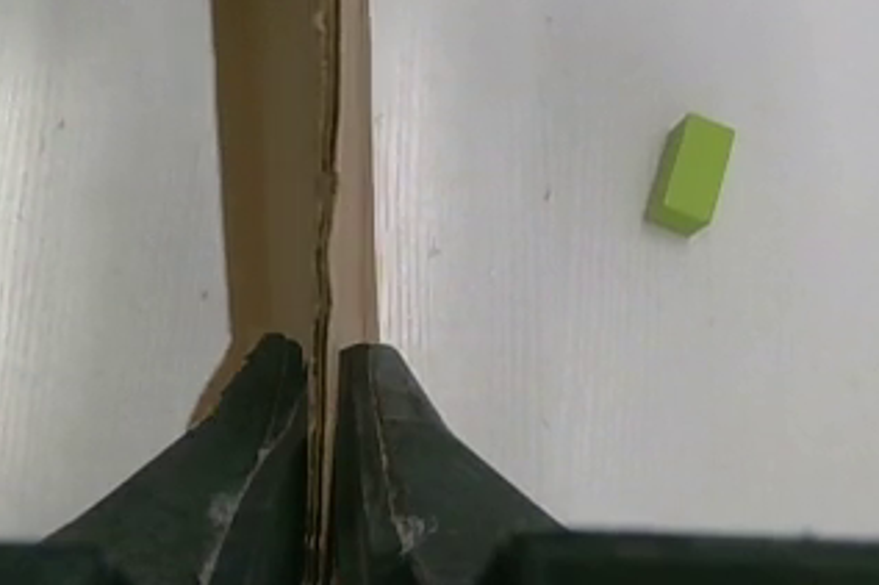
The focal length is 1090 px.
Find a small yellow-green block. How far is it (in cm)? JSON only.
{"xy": [694, 162], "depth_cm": 50.9}
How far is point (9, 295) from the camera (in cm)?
48.2
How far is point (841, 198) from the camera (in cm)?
54.0
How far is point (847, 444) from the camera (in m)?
0.509
